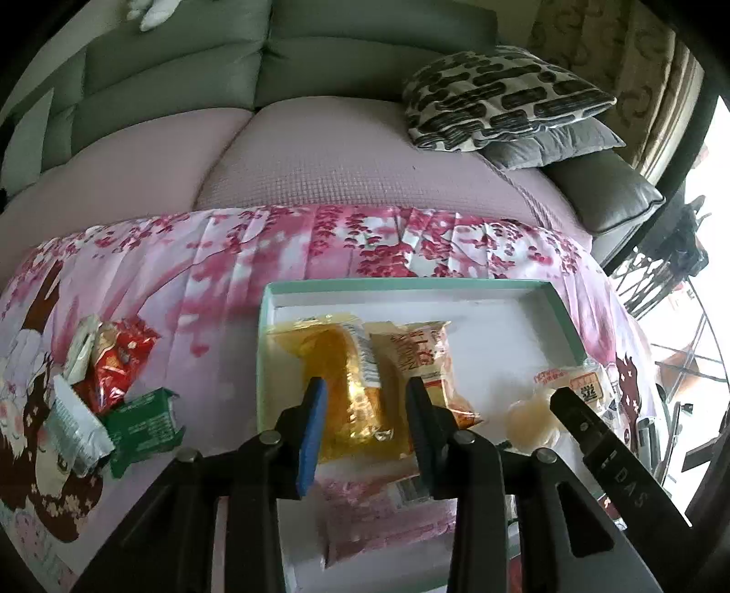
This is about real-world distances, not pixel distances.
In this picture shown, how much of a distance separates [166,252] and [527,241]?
464 mm

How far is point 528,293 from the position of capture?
10.73 inches

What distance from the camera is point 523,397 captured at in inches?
8.46

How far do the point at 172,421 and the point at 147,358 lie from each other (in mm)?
56

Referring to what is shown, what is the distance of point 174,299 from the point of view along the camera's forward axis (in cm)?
21.9

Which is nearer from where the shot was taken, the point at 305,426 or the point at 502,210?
the point at 305,426

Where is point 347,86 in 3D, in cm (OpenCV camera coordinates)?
(-4.7, -64.9, 60.5)

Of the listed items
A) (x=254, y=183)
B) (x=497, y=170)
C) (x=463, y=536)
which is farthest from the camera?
(x=497, y=170)

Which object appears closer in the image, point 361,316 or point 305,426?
point 305,426

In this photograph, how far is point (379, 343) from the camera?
0.623 ft

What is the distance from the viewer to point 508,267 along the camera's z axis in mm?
310

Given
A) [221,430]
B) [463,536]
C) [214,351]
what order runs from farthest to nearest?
[214,351], [221,430], [463,536]

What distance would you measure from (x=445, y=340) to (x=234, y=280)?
191mm

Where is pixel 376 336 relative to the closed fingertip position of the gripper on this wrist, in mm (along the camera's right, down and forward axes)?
(9, -19, 62)

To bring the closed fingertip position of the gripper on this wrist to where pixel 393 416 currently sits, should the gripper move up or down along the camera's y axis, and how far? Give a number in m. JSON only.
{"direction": "down", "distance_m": 0.029}

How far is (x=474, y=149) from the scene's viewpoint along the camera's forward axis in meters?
0.44

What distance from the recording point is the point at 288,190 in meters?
0.34

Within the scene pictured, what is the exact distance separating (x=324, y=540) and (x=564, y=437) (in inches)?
8.81

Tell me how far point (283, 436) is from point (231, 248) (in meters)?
0.24

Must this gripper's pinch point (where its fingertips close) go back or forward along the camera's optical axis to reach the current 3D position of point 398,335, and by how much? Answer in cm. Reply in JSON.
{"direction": "forward", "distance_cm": 6.0}

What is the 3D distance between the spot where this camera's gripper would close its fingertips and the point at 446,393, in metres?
0.07

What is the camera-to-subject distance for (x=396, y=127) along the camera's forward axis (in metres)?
0.45

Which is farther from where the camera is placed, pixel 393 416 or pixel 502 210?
pixel 502 210

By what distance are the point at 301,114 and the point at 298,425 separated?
25.23 inches

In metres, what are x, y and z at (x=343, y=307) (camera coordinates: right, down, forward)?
(-0.017, -0.006, 0.237)

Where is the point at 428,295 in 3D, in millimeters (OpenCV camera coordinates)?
(59, -17, 250)

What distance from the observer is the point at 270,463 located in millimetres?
65
